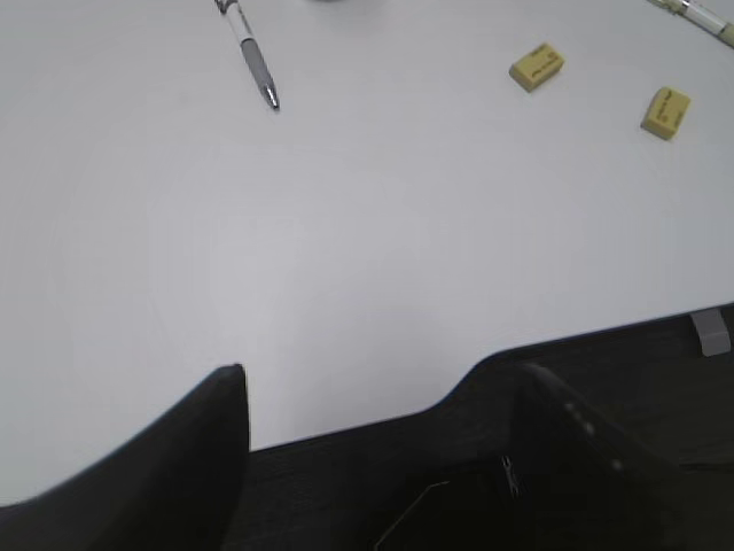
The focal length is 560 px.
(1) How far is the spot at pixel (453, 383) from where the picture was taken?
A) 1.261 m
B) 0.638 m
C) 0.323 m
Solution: C)
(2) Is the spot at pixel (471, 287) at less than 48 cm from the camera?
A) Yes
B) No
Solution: A)
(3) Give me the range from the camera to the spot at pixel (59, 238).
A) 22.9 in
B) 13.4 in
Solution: B)
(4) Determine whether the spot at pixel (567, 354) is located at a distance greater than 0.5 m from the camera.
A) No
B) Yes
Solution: B)
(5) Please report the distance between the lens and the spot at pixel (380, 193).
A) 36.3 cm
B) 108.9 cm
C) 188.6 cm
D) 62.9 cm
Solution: A)
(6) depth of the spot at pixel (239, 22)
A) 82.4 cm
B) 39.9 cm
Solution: B)
